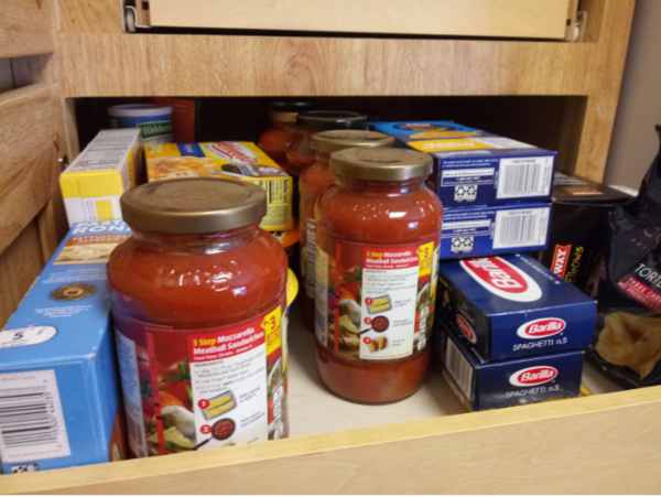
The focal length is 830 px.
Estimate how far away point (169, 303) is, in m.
0.468
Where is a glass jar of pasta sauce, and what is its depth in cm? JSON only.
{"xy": [198, 316], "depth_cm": 47.1}
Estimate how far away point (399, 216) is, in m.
0.551
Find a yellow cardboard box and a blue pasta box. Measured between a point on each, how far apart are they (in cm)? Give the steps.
Yellow cardboard box: at (229, 169), depth: about 65.2 cm
Blue pasta box: at (477, 163), depth: about 60.5 cm
Gap in the image plane: about 18.7 cm
Depth gap = 65.2 - 60.5 = 4.7 cm
Distance = sqrt(gap in the image plane^2 + depth gap^2) = sqrt(18.7^2 + 4.7^2) = 19.3 cm
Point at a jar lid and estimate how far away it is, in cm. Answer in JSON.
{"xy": [193, 205], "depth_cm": 47.4}
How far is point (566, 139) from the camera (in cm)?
80.1
